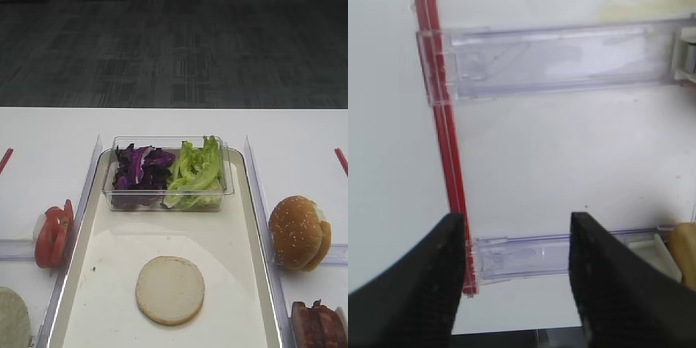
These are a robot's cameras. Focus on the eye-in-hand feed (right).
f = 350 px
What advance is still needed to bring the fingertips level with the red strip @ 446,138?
That'd be 3.9 inches.
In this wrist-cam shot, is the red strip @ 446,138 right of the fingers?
no
